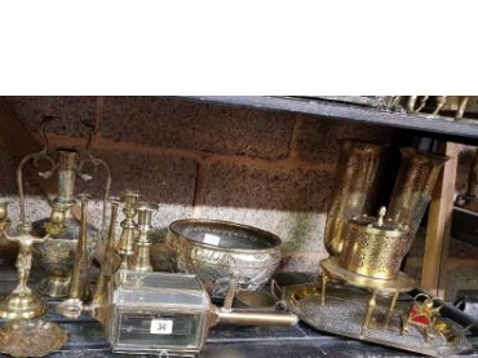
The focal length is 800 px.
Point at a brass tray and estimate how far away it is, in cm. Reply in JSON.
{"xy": [381, 325], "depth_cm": 170.7}
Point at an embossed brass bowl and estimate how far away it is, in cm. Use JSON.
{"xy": [224, 253], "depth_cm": 164.9}
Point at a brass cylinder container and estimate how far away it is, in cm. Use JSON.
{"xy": [352, 189], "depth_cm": 184.4}
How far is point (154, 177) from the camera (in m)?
1.898
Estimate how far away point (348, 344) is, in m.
1.649
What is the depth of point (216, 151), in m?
1.931
